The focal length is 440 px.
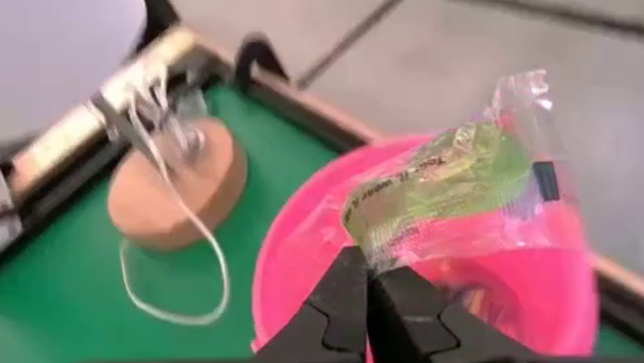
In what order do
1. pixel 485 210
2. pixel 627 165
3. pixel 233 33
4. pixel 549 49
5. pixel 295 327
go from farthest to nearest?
pixel 233 33 > pixel 549 49 > pixel 627 165 > pixel 485 210 > pixel 295 327

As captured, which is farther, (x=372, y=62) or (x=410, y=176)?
(x=372, y=62)

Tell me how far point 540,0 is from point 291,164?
163.4cm

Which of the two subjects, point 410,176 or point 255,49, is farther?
point 255,49

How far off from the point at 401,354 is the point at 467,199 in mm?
49

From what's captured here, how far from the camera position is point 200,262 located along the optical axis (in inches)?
15.11

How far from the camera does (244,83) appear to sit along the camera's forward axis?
492 mm

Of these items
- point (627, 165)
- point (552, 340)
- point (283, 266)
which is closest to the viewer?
point (552, 340)

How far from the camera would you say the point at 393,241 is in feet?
0.337

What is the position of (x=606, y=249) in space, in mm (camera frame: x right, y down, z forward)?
(688, 166, 1056)

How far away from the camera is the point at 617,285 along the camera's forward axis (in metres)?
0.253

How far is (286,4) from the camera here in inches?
89.66

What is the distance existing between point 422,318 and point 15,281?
519mm

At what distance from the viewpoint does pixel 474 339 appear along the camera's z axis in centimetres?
6.4

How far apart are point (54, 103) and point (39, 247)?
277mm

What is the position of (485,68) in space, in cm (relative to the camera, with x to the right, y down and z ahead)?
(56.7, -39.2, 154.5)

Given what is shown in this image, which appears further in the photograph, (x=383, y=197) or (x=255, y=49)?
(x=255, y=49)

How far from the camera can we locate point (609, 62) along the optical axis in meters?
1.381

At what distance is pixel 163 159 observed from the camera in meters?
0.398

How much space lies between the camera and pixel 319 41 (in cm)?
197.6

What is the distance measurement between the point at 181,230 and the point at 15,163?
369 mm

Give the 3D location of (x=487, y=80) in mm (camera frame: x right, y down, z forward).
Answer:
(562, -341, 1505)

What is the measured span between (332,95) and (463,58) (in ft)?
1.638
